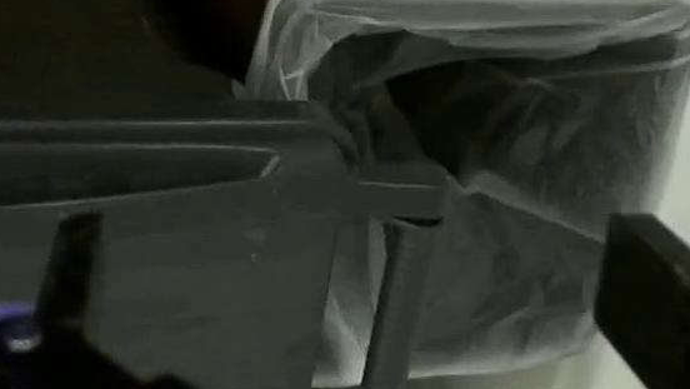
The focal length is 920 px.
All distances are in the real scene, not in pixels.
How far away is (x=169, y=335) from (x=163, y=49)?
9.90 inches

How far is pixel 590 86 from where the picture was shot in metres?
0.943

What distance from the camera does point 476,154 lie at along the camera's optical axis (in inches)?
39.87

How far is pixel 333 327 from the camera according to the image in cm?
63.7

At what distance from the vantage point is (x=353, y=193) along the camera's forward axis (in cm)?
56.4

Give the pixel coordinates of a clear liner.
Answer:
(496, 68)

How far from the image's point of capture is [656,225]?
16.3 cm

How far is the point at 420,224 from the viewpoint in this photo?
1.942 feet

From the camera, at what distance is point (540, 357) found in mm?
961

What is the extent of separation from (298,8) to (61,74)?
0.190 m

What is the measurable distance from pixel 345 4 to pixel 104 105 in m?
0.247

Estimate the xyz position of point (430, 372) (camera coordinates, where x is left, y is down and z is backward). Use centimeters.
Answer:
(-7.8, 17.0, -92.4)

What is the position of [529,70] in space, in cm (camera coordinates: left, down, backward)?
(-18.5, -12.9, -98.9)

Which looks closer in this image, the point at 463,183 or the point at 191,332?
the point at 191,332

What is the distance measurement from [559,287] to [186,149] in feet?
1.736

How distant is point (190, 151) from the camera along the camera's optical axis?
20.56 inches

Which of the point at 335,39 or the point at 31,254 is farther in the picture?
the point at 335,39

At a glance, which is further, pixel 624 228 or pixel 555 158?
pixel 555 158
